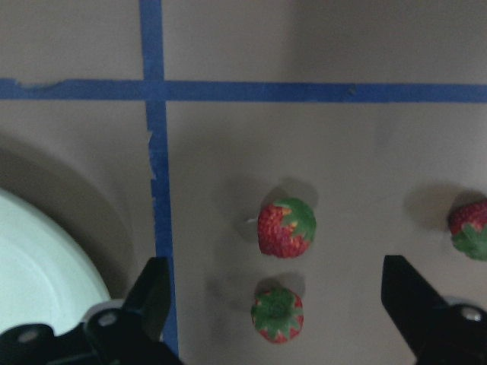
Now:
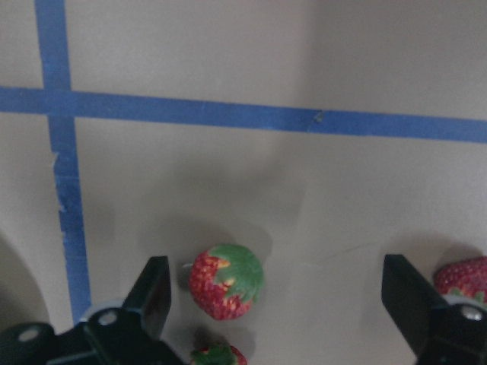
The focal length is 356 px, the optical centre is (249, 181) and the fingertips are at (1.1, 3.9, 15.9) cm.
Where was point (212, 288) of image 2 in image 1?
[280, 231]
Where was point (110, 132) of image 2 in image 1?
[193, 112]
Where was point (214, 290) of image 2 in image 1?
[283, 231]
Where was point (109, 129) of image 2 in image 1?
[192, 109]
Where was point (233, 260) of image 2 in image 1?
[293, 208]
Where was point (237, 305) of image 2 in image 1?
[300, 243]
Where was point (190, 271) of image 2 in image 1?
[258, 222]
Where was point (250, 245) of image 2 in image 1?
[302, 198]
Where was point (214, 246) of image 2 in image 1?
[276, 200]
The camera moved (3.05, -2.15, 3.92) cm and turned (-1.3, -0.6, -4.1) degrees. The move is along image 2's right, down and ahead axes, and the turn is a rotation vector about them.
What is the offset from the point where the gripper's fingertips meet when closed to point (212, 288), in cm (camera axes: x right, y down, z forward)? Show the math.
In image 1: (280, 231)
Lens distortion: small
Without the rotation = (280, 231) rotated by (1.3, 0.6, 4.1) degrees = (280, 225)
Disparity in x = 280 - 212 = 68 px
Pixels from centre = 280 - 249 = 31 px
Depth = (focal length × move right - pixels from centre × move ahead) / disparity = (356 × 3.05 - 31 × 3.92) / 68 = (1085.8 - 121.52) / 68 = 964.28 / 68 = 14.2 cm
Right of the camera = (x - centre x) × depth / focal length = (212 - 249) × 14.2 / 356 = -1.5 cm
Down from the camera = (y - centre y) × depth / focal length = (288 - 181) × 14.2 / 356 = 4.3 cm
Offset = (right, down, depth) - fingertips = (-1.5, 4.3, 14.2) - (1.1, 3.9, 15.9) = (-2.6, 0.4, -1.7) cm
Would closing now pinch that exact spot? maybe
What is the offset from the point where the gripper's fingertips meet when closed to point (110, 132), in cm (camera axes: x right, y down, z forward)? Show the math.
In image 1: (193, 112)
Lens distortion: small
Without the rotation = (193, 112) rotated by (1.3, 0.6, 4.1) degrees = (202, 100)
Disparity in x = 202 - 110 = 92 px
Pixels from centre = 202 - 249 = -47 px
Depth = (focal length × move right - pixels from centre × move ahead) / disparity = (356 × 3.05 - (-47) × 3.92) / 92 = (1085.8 - (-184.24)) / 92 = 1270.04 / 92 = 13.8 cm
Right of the camera = (x - centre x) × depth / focal length = (110 - 249) × 13.8 / 356 = -5.4 cm
Down from the camera = (y - centre y) × depth / focal length = (132 - 181) × 13.8 / 356 = -1.9 cm
Offset = (right, down, depth) - fingertips = (-5.4, -1.9, 13.8) - (1.1, 3.9, 15.9) = (-6.5, -5.8, -2.1) cm
Would closing now pinch that exact spot? no
